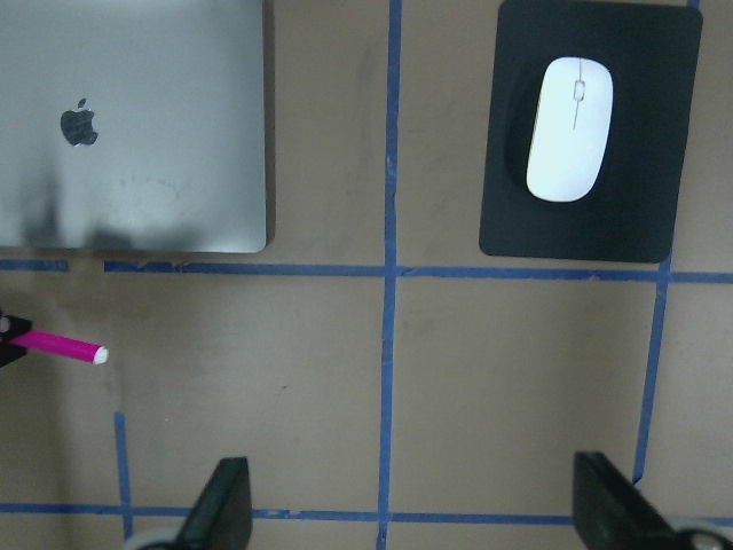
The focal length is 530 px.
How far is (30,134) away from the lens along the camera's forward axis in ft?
1.433

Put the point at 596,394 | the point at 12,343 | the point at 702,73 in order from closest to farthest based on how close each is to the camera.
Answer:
the point at 12,343, the point at 702,73, the point at 596,394

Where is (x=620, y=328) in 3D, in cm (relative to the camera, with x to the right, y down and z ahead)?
(22.3, 4.7, 47.3)

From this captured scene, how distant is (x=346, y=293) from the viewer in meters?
0.469

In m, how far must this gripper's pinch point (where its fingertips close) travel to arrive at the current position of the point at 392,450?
0.354

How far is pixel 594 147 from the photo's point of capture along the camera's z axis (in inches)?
16.62

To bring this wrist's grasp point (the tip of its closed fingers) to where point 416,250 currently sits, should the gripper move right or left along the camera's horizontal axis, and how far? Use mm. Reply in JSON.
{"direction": "right", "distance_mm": 29}

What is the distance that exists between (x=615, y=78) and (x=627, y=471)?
0.354 meters

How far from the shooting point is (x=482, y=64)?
1.413 feet

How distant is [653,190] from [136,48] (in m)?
0.440

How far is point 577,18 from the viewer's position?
1.387 feet

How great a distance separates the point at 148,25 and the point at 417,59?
215 millimetres

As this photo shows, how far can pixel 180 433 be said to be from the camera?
0.497 meters

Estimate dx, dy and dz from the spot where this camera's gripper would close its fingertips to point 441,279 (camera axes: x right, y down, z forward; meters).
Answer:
(0.052, -0.054, 0.305)

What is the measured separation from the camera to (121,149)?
439 mm

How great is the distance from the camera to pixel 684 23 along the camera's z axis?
42.2cm

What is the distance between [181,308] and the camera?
0.473 metres

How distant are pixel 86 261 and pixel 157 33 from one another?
0.202m

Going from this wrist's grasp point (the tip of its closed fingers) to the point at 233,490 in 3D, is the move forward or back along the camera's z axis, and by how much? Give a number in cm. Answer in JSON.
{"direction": "back", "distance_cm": 3.1}

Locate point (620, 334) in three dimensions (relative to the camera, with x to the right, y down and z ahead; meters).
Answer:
(0.223, 0.052, 0.474)

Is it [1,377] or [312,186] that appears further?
[1,377]

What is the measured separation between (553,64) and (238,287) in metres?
0.317

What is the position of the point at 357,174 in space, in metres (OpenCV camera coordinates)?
(-0.009, -0.084, 0.449)

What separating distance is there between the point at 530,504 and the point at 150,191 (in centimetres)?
44.8

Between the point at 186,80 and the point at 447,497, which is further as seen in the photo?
the point at 447,497

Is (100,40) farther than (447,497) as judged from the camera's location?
No

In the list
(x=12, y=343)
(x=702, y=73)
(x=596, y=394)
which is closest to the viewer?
(x=12, y=343)
